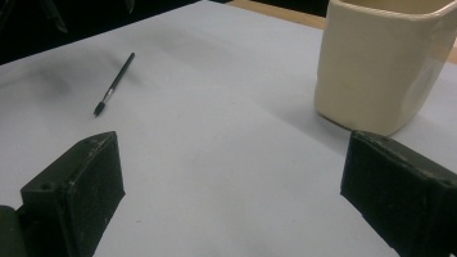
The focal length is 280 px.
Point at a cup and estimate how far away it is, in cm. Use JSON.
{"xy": [389, 36], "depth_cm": 19.4}
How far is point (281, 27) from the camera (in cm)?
47.7
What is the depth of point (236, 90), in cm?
34.4
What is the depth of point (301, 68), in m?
0.368
